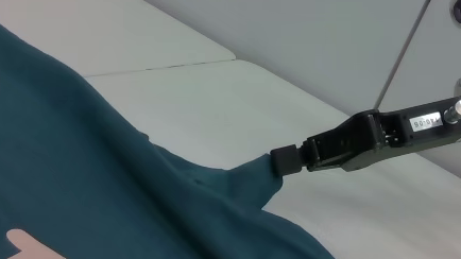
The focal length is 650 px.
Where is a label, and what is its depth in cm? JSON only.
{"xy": [430, 121], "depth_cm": 45.3}
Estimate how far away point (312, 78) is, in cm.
84.9
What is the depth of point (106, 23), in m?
0.770
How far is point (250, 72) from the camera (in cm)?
82.5
